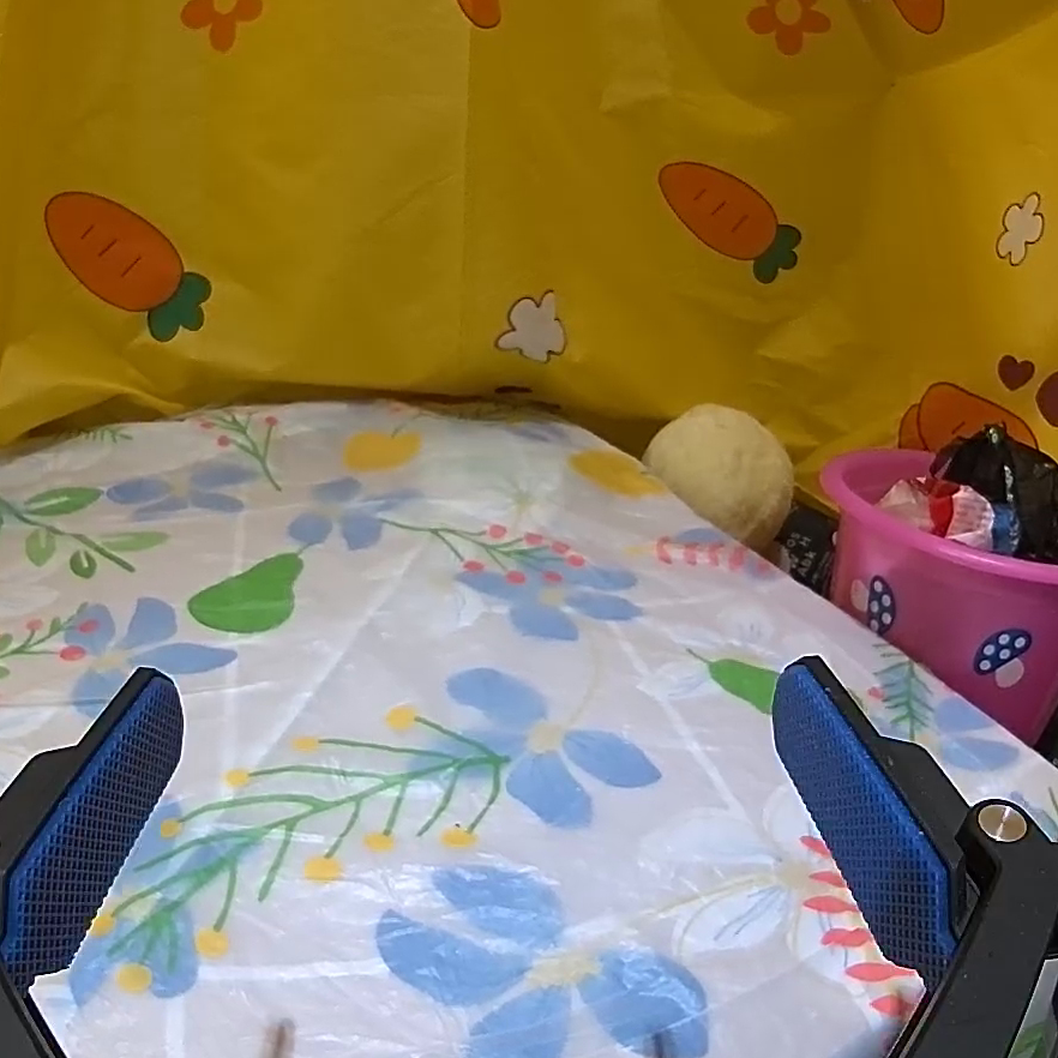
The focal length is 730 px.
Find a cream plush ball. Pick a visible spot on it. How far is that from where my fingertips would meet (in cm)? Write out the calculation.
Where the fingertips would meet: pixel (476, 663), depth ≈ 13.1 cm
Cream plush ball: pixel (716, 457), depth ≈ 59.6 cm
Forward = object depth - fingertip depth = 59.6 - 13.1 = 46.5 cm
Right of the fingertips ≈ 20.2 cm
Down from the fingertips ≈ -4.7 cm
Straight-line distance = √(forward² + right² + down²) = √(46.5² + 20.2² + (-4.7)²) = 50.9 cm
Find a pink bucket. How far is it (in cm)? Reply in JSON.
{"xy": [1003, 630], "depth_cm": 31.6}
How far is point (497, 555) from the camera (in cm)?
44.4
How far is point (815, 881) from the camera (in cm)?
22.2
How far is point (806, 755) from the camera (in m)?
0.09
